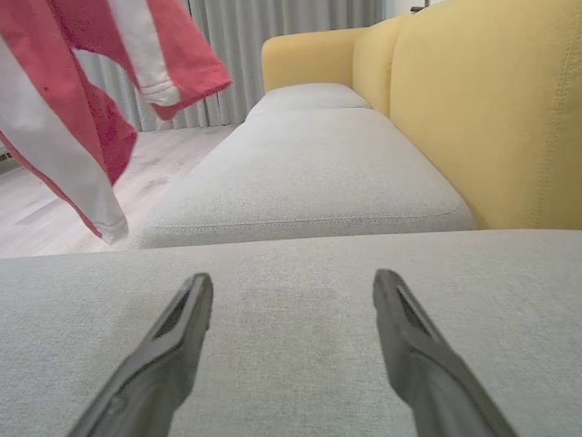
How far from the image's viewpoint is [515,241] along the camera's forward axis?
424 millimetres

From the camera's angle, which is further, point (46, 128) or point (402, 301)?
point (46, 128)

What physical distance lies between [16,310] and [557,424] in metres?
0.411

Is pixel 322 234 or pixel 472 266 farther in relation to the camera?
pixel 322 234

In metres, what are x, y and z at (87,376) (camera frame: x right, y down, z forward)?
(-0.136, 0.105, 0.255)

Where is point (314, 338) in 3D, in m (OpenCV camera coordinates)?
(0.017, 0.085, 0.276)

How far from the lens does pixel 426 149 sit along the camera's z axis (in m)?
1.036

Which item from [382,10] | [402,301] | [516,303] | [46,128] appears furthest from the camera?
[382,10]

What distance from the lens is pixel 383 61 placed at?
164.7 centimetres

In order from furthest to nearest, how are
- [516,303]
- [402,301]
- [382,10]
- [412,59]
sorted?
[382,10] → [412,59] → [516,303] → [402,301]

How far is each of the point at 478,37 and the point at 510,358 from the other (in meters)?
0.673

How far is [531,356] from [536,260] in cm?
15.4

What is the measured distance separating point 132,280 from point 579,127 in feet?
1.880

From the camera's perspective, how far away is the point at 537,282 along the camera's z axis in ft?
1.103

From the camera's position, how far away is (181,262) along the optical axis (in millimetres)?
415

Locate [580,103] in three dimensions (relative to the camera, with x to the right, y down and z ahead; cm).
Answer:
(36.6, -14.5, 51.3)

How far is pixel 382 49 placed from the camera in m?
1.656

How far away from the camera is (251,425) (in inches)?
8.42

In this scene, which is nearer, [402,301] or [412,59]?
[402,301]

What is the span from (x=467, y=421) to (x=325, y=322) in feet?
0.767

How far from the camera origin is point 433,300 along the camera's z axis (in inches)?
12.34

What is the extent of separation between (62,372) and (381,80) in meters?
1.641

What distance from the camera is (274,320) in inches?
11.77
